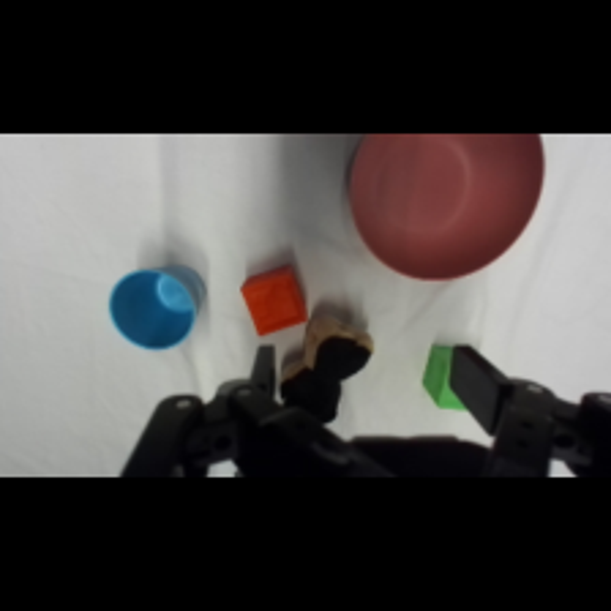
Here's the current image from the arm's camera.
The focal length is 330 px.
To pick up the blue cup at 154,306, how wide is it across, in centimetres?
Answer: 9.3 centimetres
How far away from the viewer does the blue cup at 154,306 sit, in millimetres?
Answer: 370 millimetres
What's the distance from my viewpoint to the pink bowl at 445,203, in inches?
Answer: 14.2 inches
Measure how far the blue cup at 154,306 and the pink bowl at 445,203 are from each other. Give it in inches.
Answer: 13.5 inches
